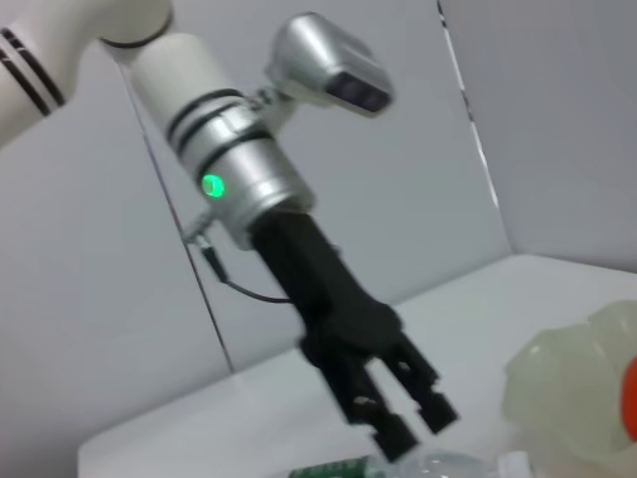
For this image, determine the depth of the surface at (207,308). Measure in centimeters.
about 95.1 cm
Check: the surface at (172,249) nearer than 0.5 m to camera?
nope
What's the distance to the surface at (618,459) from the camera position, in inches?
about 16.6 in
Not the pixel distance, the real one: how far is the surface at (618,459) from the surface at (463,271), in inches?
about 24.1 in
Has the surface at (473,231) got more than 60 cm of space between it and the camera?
yep
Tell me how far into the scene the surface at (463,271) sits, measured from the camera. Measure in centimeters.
about 102.8 cm
